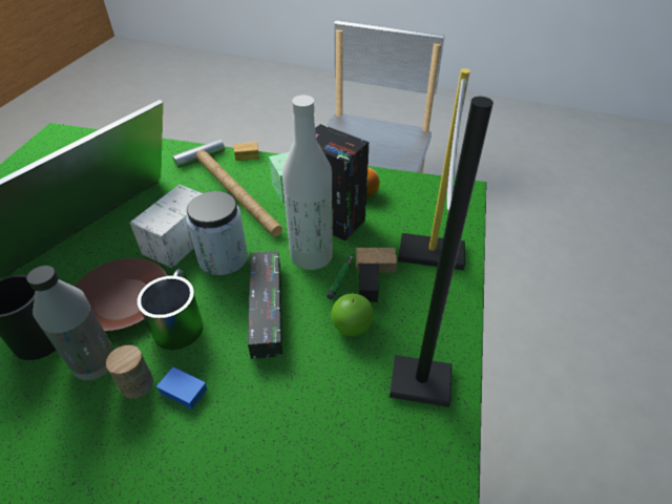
Determine whether the spot at (72, 200) is located at a distance greater than 700 mm from the camera.
yes
Estimate depth: the mug at (16, 322).
700 mm
How far away from the viewer does the jar at (216, 232) sit?
800 mm
I want to know how far the spot at (272, 147) is from the camera.
2829 mm
Find the distance between the spot at (491, 316) and the camera.
1984 mm
Identify the one closer to the camera: the marker at (339, 278) or the spot at (521, 366).
the marker at (339, 278)
farther from camera: the spot at (81, 303) or the spot at (33, 225)?
the spot at (33, 225)
